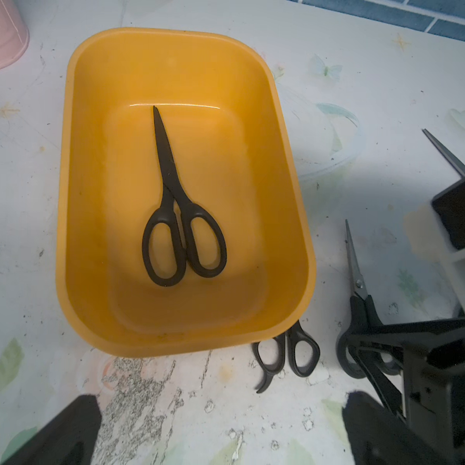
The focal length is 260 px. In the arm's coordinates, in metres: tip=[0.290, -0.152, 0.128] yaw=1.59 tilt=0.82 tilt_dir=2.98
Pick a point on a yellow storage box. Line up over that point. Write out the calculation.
Yellow storage box: pixel (63, 193)
Going straight down, the gripper lands at: (194, 365)
Offset right in the picture ≈ -0.091 m
Offset up in the picture ≈ 0.100 m
Picture right, in the arm's axes = (cos(yaw), sin(yaw)) = (cos(1.59), sin(1.59)) = (-0.019, 1.000)
Picture up, in the arm's axes = (-sin(yaw), cos(yaw)) = (-1.000, -0.019)
Move = offset right × picture right + offset up × picture up = -0.091 × (-0.019, 1.000) + 0.100 × (-1.000, -0.019) = (-0.098, -0.093) m
Target = tip + move = (0.290, -0.152) + (-0.098, -0.093) = (0.192, -0.245) m
Distance to move = √((-0.098)² + (-0.093)²) = 0.135 m
Lined up to begin with (within 0.02 m)? 0.135 ≥ 0.02, so no
